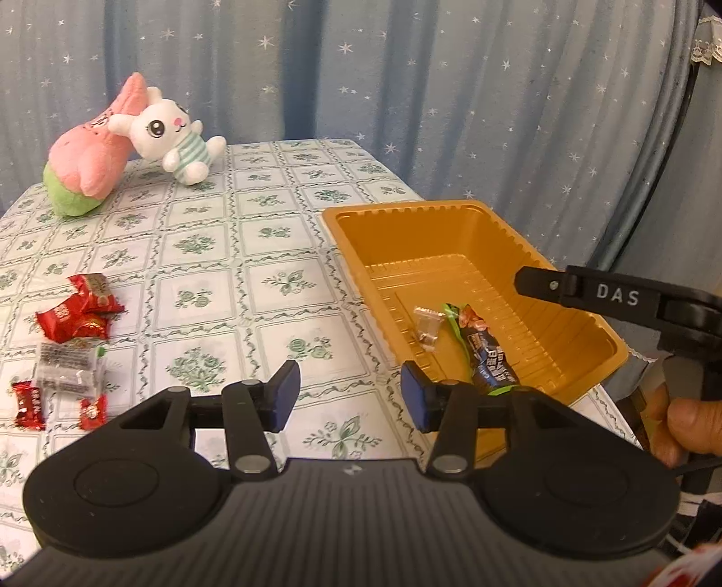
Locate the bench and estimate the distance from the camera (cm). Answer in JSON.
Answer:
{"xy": [253, 253], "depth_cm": 38.1}

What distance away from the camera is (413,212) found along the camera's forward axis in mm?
382

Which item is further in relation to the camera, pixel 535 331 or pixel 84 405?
pixel 535 331

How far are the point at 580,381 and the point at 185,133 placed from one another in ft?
1.974

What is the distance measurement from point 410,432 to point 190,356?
0.197 meters

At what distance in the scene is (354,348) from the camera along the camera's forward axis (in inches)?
11.90

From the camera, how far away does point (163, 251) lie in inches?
14.33

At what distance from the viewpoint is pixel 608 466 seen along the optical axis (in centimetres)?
4.8

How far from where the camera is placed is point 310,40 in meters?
0.626

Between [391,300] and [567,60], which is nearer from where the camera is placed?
[391,300]

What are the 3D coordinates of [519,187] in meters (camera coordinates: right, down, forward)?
(0.549, -0.321, 0.976)

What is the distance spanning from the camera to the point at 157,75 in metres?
0.584

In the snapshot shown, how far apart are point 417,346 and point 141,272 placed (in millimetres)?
313

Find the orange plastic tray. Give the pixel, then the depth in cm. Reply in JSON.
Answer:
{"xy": [456, 235], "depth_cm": 41.9}

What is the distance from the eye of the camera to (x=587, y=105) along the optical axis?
74.9 centimetres

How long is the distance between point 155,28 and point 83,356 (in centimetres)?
74.3

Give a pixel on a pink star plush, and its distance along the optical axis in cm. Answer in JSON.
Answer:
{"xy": [93, 154], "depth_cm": 35.3}

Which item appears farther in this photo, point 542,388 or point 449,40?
point 449,40

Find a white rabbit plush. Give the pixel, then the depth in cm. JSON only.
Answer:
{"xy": [174, 138], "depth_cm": 43.9}

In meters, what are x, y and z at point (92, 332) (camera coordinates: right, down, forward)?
(-0.250, 0.045, 0.253)

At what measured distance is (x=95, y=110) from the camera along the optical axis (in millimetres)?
608
